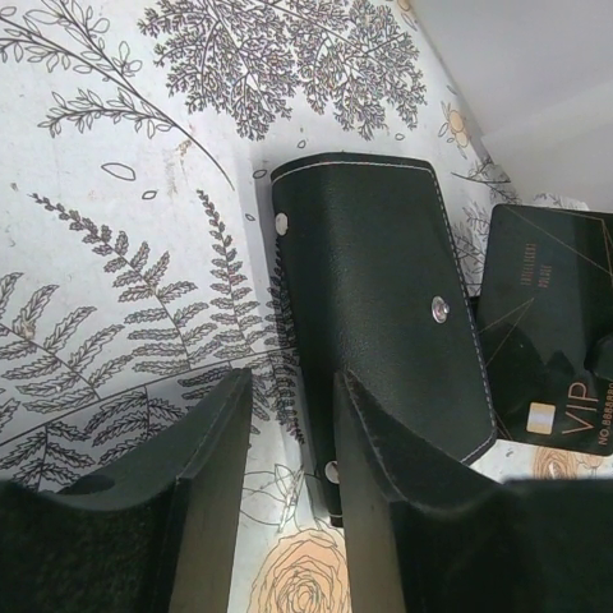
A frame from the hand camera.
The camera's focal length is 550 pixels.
(1) What's the z-distance of the card holder located at (372,273) from the camera (centimeters)? Round it. Just the number.
Solution: 16
(2) How much does the black card measure along its longest side (centimeters)? Round it. Just the number.
Solution: 8
(3) Across, is the black card bigger than 10 cm? Reply YES or NO.
Solution: NO
(4) Checking: how far is the black card from my camera right now (centimeters)? Round it. Just the number.
Solution: 19
